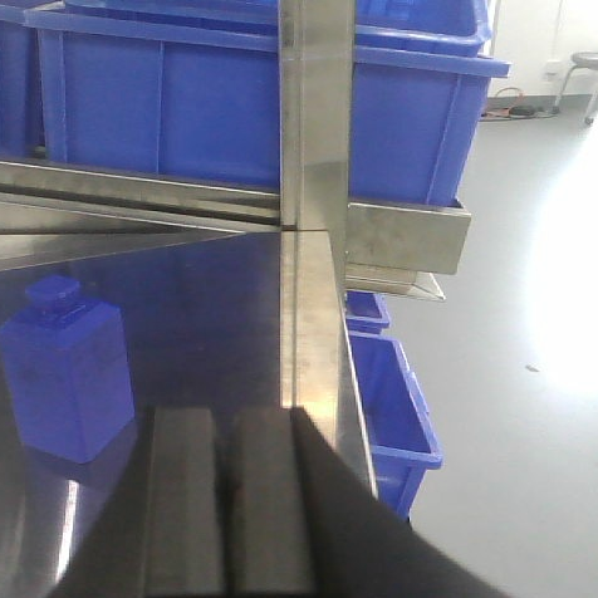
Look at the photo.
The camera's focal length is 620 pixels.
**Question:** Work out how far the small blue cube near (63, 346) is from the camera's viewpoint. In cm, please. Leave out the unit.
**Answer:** 29.6

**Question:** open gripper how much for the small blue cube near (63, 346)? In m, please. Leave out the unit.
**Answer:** 0.060

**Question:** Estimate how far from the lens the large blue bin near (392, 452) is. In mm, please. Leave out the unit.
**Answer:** 965

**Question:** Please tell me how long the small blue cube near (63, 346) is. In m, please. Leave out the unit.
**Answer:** 0.093

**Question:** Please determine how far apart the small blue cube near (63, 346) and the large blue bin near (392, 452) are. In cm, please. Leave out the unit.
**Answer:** 78.5

